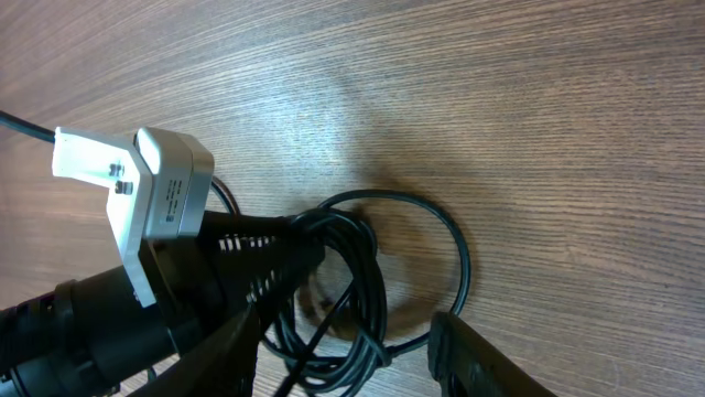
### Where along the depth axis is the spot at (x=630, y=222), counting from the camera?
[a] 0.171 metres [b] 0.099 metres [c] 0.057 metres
[a]

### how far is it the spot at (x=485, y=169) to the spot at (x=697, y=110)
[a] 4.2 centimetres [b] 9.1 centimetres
[b]

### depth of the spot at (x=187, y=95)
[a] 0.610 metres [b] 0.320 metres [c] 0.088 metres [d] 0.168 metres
[b]

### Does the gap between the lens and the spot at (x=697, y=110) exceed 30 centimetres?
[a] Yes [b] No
[b]

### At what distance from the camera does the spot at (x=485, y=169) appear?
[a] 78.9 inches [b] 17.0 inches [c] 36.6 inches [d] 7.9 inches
[d]

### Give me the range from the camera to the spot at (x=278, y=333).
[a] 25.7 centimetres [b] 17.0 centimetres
[a]

